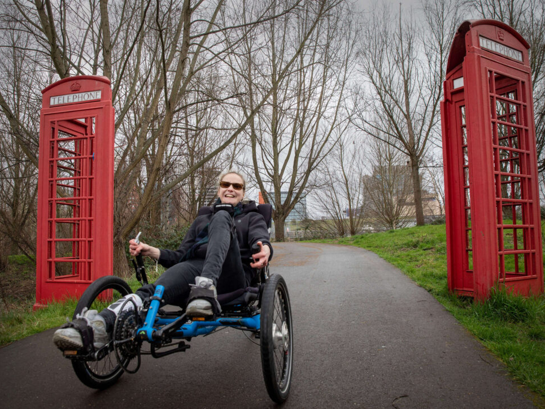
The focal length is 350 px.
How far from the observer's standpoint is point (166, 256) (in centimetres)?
274

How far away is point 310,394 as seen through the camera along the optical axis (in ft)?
7.31

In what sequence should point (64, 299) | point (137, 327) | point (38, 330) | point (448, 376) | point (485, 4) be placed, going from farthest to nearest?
1. point (485, 4)
2. point (64, 299)
3. point (38, 330)
4. point (448, 376)
5. point (137, 327)

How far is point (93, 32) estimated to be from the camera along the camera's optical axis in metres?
7.88

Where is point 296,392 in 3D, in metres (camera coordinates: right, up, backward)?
(0.15, -1.22, -2.27)

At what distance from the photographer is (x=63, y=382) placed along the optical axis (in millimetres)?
2453

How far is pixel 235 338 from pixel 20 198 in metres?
9.56

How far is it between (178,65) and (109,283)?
6023 millimetres

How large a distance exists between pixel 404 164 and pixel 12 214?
83.2 ft

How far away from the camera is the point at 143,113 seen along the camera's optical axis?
340 inches

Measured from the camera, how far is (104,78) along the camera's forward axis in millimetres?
4846

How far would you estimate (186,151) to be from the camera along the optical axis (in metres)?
13.1

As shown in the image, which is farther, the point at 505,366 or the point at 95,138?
the point at 95,138

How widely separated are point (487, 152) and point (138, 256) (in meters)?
3.84

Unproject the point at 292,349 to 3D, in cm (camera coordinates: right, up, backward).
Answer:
(15, -104, -249)

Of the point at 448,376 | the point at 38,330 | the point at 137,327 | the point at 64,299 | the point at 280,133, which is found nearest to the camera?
the point at 137,327

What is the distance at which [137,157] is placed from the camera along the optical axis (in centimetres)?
724

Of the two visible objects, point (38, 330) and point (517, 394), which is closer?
point (517, 394)

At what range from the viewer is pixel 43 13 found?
6.42m

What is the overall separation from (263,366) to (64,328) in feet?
3.42

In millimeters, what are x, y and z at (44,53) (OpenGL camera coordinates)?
(-4370, 2889, -6636)

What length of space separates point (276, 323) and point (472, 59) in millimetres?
3801

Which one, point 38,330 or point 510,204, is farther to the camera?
point 510,204
